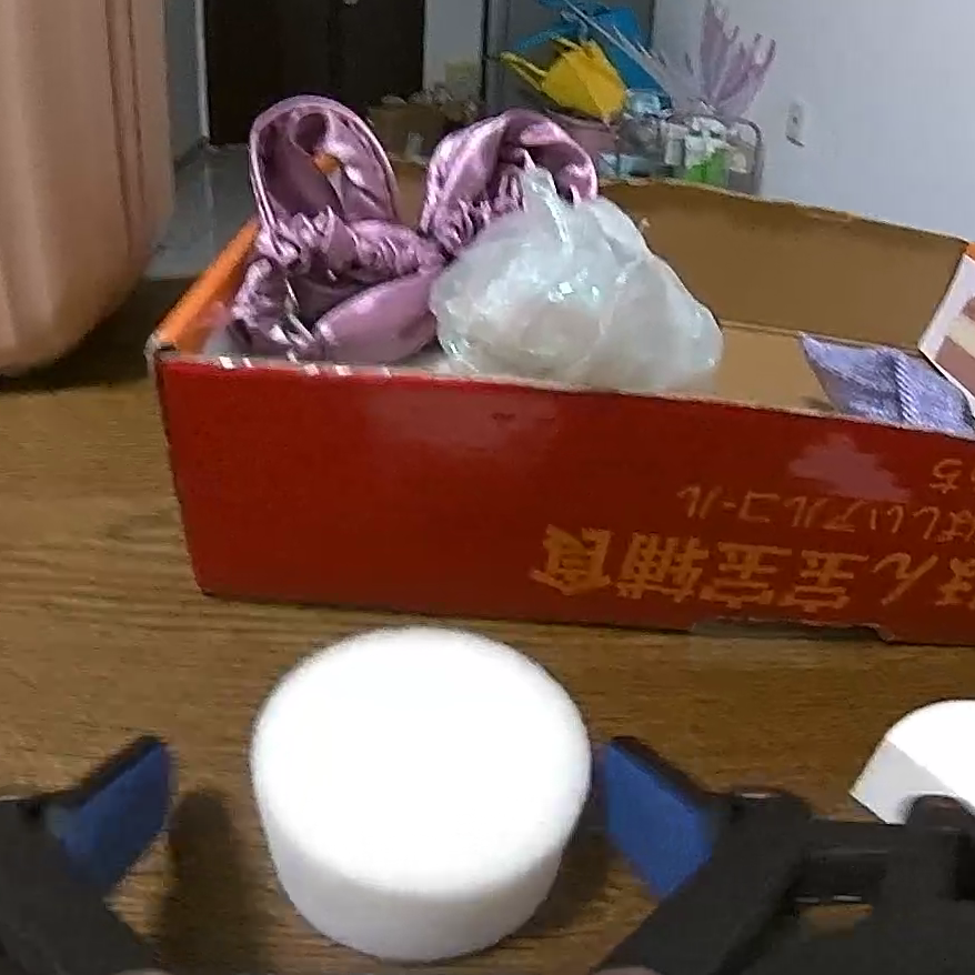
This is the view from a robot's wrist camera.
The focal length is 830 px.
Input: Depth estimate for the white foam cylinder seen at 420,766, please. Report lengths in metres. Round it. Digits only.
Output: 0.14
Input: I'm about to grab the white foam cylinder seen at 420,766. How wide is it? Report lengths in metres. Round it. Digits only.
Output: 0.06
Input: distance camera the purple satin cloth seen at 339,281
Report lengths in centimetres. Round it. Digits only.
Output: 21
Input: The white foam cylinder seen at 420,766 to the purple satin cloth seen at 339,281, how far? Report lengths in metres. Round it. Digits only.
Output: 0.13
